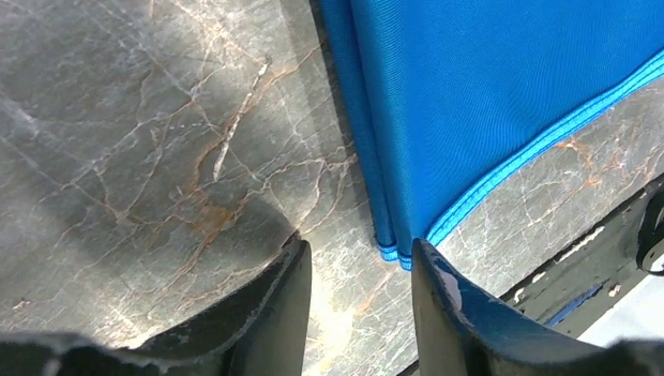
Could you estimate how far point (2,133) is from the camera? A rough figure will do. Approximately 0.10 metres
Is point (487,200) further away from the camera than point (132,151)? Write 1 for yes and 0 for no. 1
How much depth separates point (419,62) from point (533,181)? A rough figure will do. Approximately 0.08 metres
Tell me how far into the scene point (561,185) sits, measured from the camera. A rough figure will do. Approximately 0.23 metres
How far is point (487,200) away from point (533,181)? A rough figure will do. Approximately 0.03 metres
